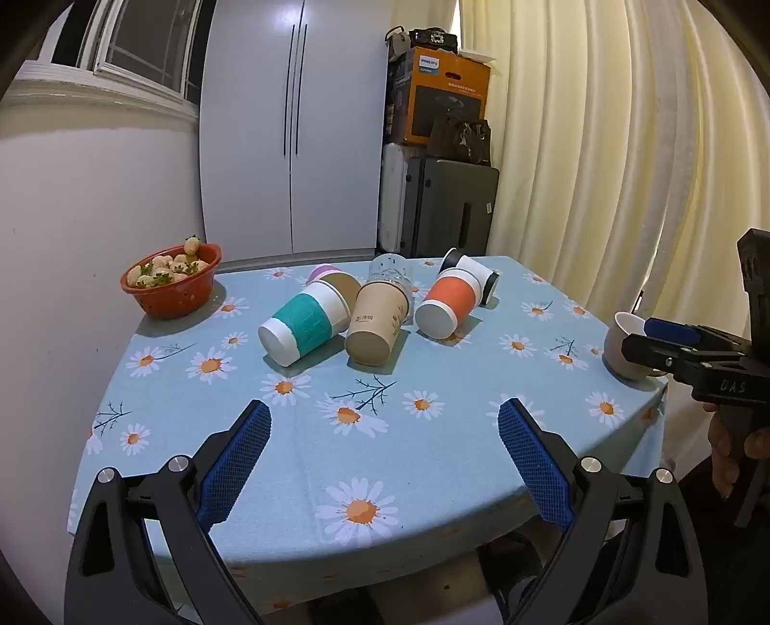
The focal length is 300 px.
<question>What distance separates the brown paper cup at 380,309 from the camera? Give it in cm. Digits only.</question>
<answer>33.2</answer>
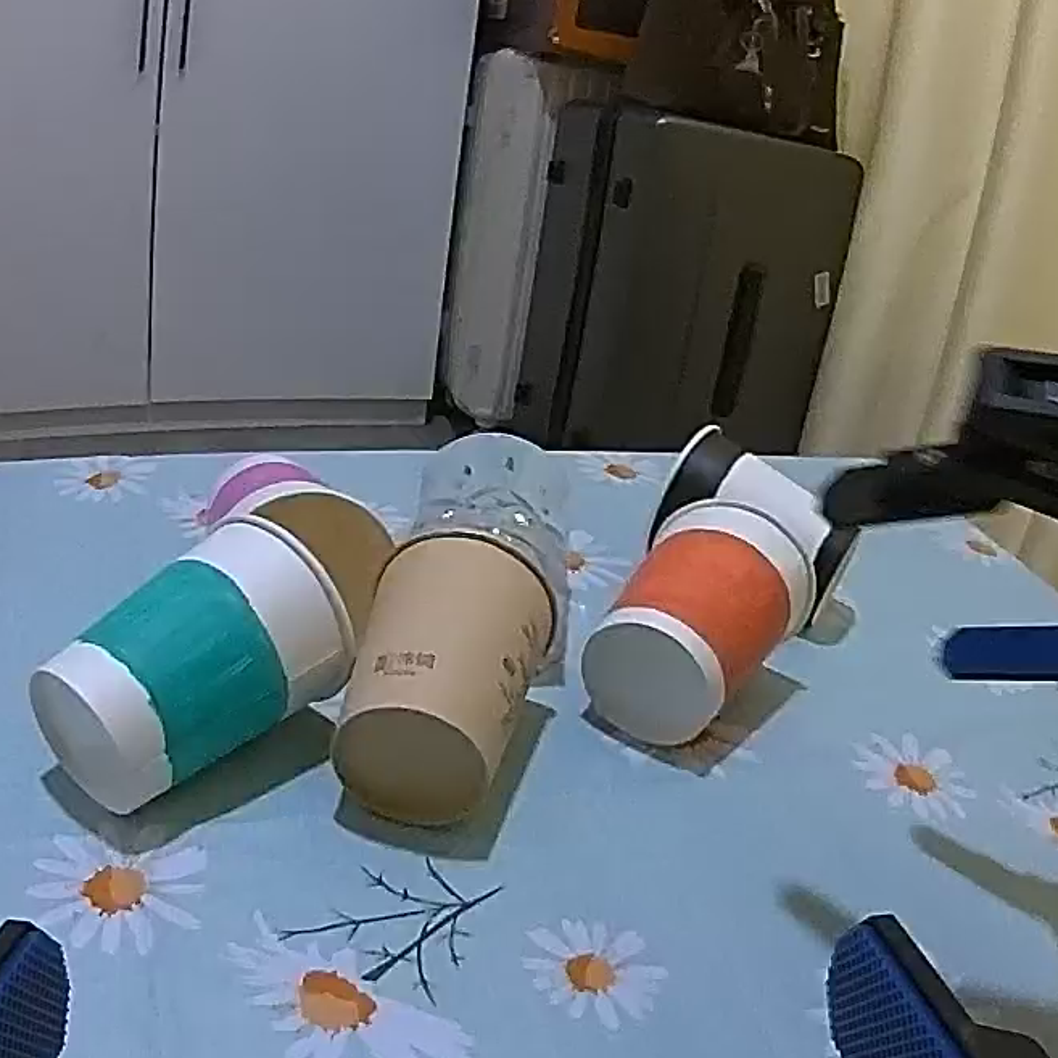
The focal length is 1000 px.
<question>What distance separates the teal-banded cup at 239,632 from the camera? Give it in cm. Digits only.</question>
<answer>30.6</answer>
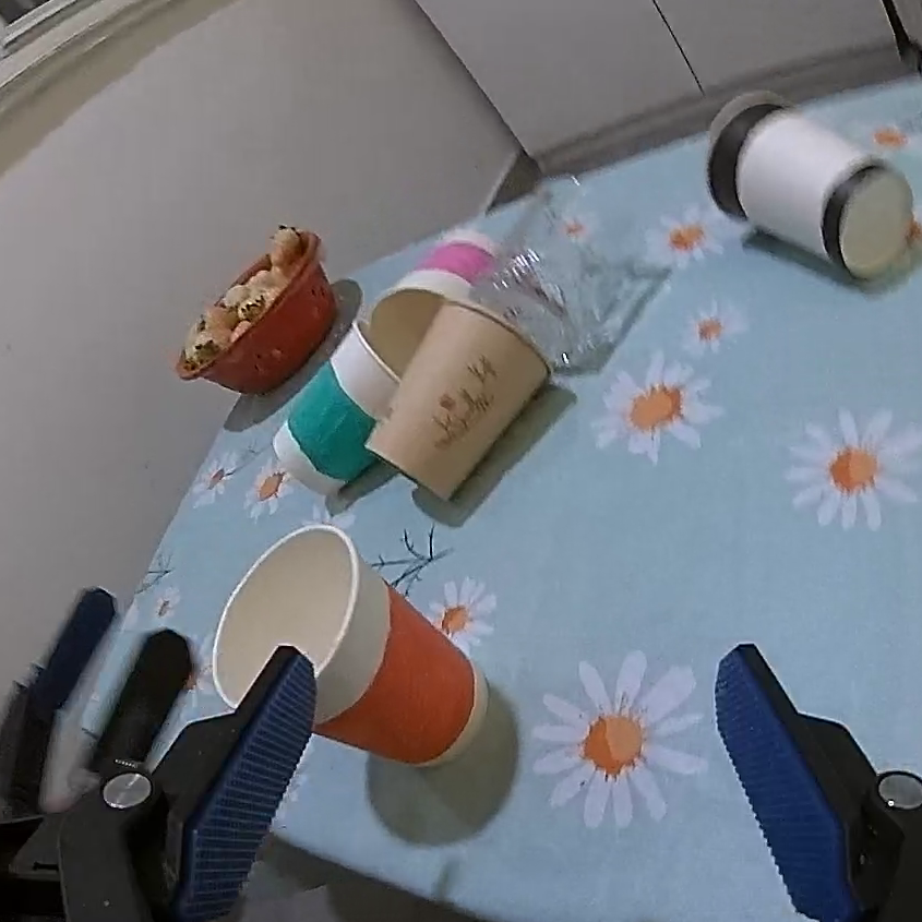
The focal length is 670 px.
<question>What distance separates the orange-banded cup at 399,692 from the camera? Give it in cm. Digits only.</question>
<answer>21.7</answer>
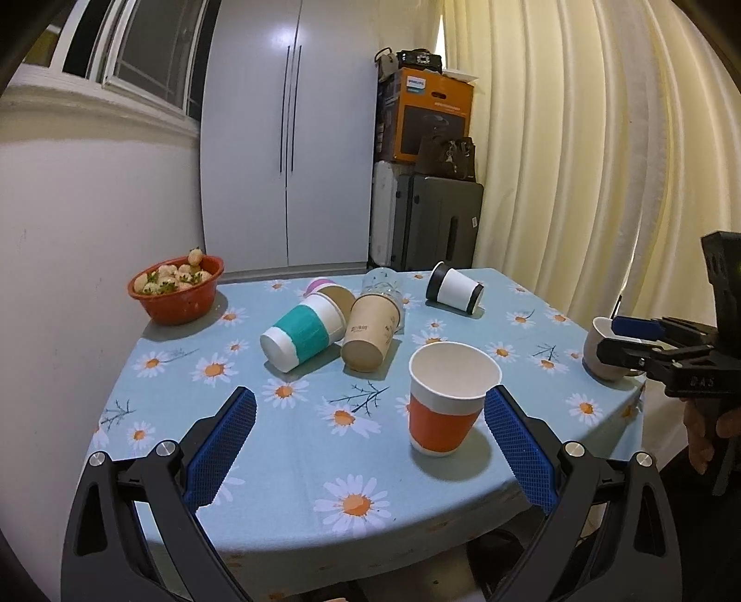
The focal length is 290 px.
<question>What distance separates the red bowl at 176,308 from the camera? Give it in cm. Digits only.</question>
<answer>36.4</answer>
